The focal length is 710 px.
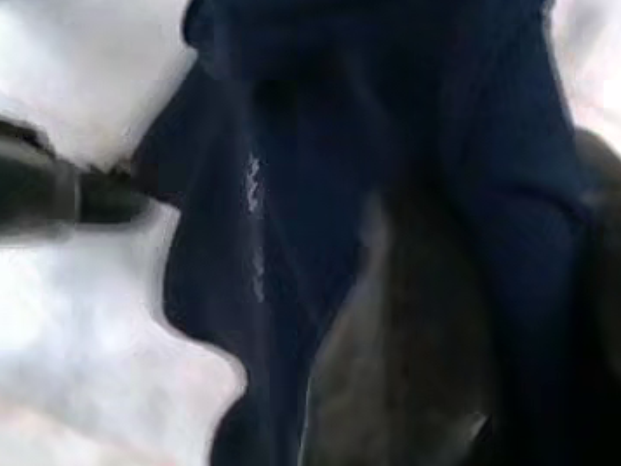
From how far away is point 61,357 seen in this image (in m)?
0.871

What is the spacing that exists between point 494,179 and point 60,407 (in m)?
0.892

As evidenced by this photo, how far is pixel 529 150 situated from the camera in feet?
0.206

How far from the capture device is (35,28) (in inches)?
33.23

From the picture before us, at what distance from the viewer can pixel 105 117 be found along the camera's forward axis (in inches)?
33.74

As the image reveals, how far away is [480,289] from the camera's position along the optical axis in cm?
6.0

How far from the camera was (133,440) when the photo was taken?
2.900 feet

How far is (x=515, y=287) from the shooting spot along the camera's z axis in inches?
2.37

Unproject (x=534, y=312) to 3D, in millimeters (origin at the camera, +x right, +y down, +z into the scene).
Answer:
(19, 7, 59)

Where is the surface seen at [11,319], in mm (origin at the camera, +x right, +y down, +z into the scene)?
(-338, 98, 863)

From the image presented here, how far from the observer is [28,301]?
0.863m

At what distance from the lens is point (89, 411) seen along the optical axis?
87.8 centimetres

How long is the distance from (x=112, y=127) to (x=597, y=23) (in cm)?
64.5

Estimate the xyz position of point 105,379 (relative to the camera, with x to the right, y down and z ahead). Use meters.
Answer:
(-0.238, 0.173, 0.877)
